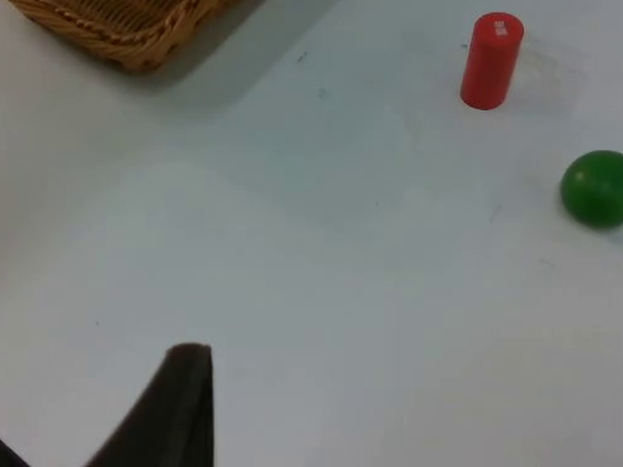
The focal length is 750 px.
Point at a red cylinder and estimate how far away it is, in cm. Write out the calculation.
Location: (497, 39)
Endpoints: (482, 108), (502, 12)
Span in pixels = √((502 - 482)² + (108 - 12)²) = 98 px
True span ≈ 6.4 cm
Distance = focal length × true span / span in pixels = 750 × 6.4 / 98 = 49.0 cm
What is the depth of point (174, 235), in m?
0.460
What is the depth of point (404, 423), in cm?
38.4
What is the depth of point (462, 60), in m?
0.529
